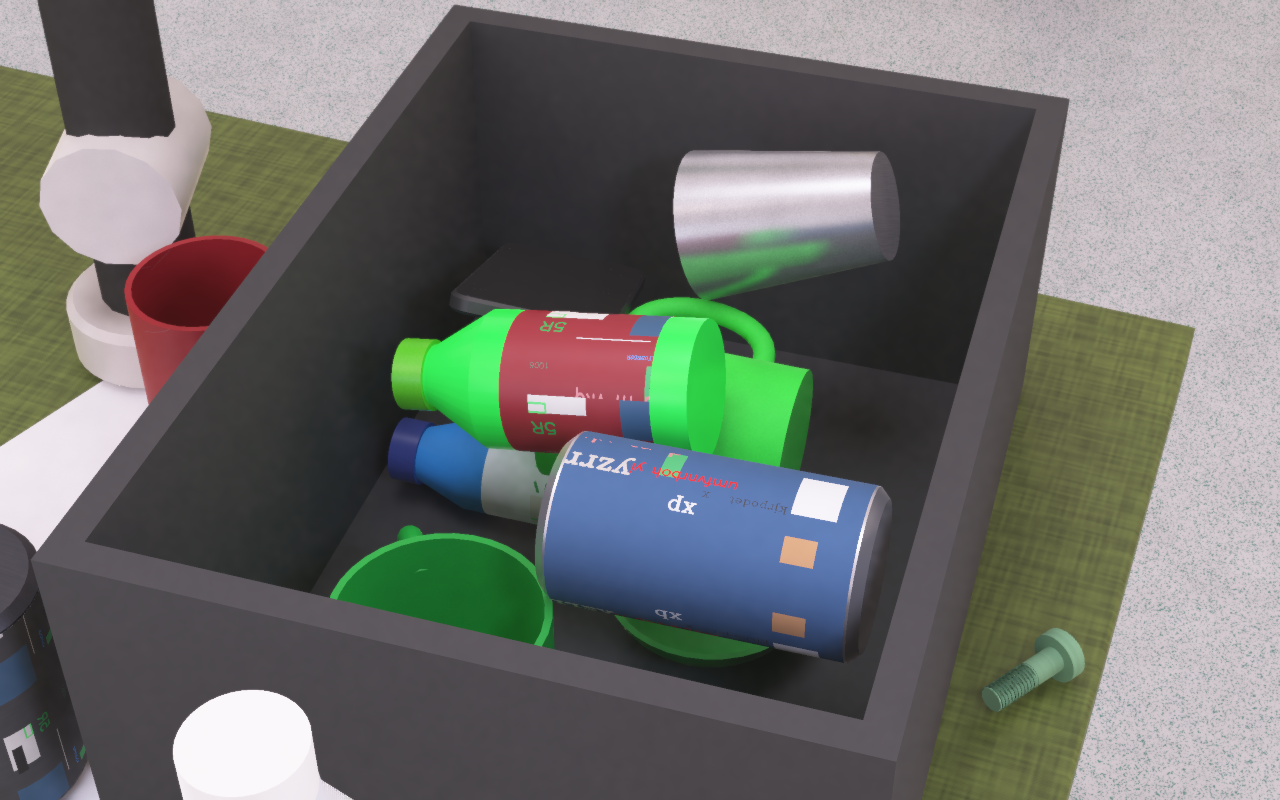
- the cup near <781, 216> depth (from camera): 0.851 meters
- camera-to-phone near <547, 283> distance: 0.894 meters
- the bolt near <1037, 669> camera range: 0.835 meters
- relative depth the spot at <1132, 738> wrt the spot at <739, 577>: 0.935 meters
- depth at the bottle near <570, 379>: 0.772 meters
